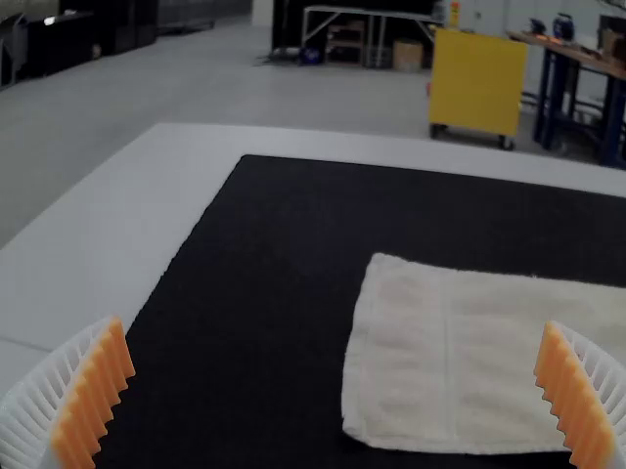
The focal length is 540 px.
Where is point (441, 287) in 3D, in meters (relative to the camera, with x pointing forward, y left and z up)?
(0.539, -0.105, -0.044)

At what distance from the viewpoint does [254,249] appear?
58.9cm

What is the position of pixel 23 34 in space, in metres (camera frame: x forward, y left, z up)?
(4.165, 3.198, 2.141)

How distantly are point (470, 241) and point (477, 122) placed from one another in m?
2.95

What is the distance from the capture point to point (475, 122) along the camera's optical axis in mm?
3384

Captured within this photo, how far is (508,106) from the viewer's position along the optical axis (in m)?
3.31

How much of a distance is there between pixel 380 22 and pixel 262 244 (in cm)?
503.4

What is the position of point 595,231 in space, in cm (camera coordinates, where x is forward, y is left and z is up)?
(71.0, -37.8, 1.9)

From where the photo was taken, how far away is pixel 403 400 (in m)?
0.39

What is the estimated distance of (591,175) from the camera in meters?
0.97

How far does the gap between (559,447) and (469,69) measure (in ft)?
10.68

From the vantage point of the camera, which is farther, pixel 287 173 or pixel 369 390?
pixel 287 173

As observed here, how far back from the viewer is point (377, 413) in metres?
0.37

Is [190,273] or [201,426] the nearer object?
[201,426]

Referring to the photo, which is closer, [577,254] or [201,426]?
[201,426]

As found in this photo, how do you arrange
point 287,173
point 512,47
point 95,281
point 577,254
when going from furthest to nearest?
point 512,47 → point 287,173 → point 577,254 → point 95,281

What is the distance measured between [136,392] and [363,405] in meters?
0.17

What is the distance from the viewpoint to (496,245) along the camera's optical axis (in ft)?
2.10

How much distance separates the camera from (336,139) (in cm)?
100.3

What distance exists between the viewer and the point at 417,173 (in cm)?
86.0

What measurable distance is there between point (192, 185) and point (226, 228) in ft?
0.51

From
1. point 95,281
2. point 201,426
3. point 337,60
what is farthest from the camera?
point 337,60

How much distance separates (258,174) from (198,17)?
248.86 inches
